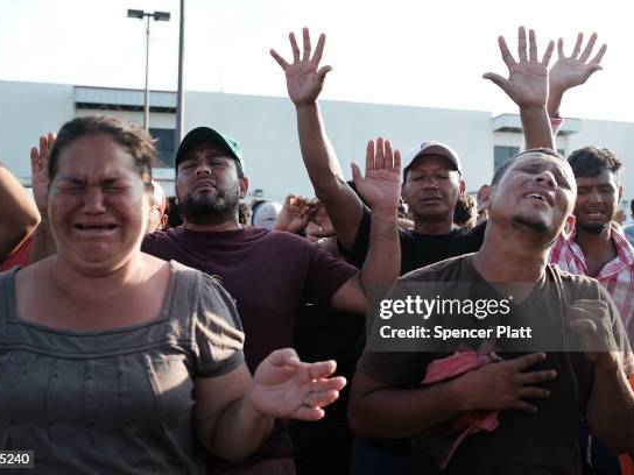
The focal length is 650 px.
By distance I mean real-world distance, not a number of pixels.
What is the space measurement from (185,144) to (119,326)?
1.46 meters

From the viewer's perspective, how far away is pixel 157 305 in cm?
182

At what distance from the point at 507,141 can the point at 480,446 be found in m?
29.9

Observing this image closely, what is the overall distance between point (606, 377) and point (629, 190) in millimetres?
31692

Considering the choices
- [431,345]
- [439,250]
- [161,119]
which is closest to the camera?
[431,345]

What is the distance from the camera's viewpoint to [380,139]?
9.78 feet

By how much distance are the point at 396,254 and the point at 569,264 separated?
1.19 meters

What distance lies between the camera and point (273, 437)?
7.67ft

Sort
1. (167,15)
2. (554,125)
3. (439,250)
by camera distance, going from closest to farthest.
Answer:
(439,250) → (554,125) → (167,15)

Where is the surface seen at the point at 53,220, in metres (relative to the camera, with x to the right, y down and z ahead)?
(-0.73, -0.05, 1.78)

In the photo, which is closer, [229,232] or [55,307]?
[55,307]

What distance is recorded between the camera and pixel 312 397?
5.51ft

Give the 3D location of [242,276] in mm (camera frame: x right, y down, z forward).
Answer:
(-297, 157, 2611)

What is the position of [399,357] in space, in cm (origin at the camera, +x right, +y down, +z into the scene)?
(27, 39, 213)

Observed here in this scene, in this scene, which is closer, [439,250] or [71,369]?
[71,369]

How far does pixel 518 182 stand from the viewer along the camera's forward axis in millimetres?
2387

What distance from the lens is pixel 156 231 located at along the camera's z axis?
3224 mm

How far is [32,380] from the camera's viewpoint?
163cm

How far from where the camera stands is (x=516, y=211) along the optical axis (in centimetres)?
228

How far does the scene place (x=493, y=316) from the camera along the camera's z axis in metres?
2.14

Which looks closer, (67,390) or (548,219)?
(67,390)

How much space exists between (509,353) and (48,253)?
6.23 ft

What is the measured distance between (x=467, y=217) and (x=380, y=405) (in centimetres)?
266
